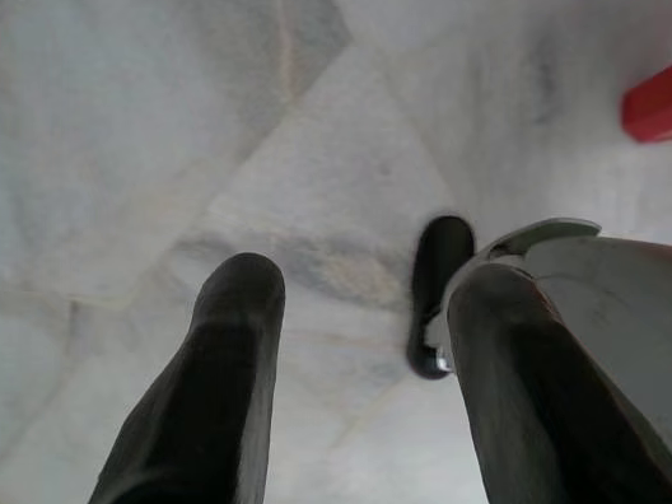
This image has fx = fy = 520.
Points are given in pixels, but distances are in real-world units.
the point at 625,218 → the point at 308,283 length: 387 millimeters
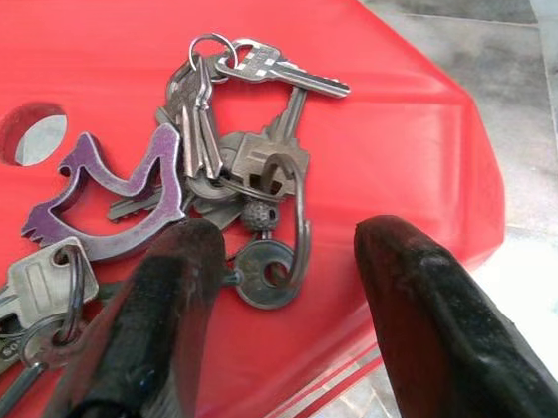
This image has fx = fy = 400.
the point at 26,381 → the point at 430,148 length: 131 millimeters
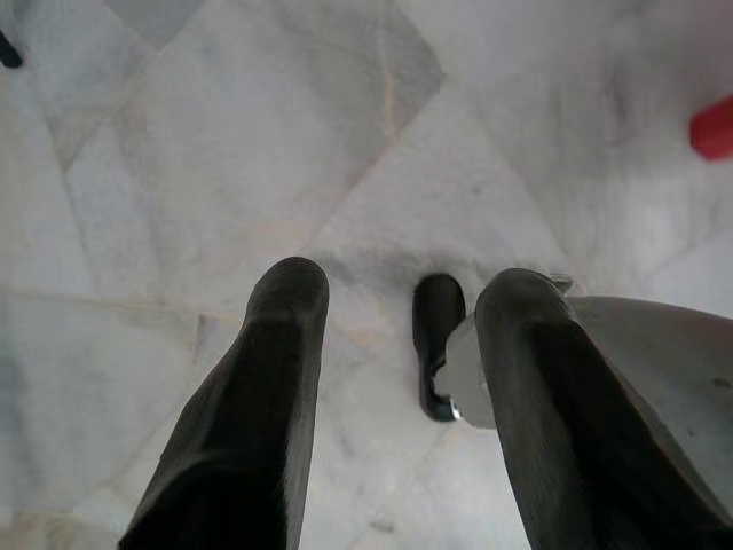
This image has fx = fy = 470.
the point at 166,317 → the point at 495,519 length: 538 millimeters
